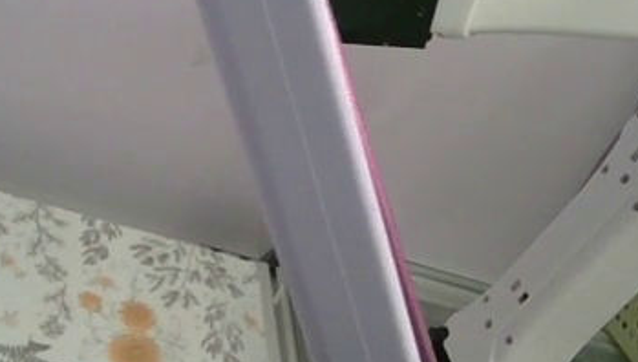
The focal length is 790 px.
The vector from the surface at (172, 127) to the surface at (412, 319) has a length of 66.5 centimeters.
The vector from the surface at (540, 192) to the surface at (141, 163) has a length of 41.8 centimeters.
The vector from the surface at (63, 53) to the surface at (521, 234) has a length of 51.6 centimeters.
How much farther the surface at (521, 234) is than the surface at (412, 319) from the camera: 78.8 centimeters.
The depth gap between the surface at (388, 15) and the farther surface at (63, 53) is 39.8 centimeters.
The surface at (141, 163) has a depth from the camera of 75.2 centimeters.
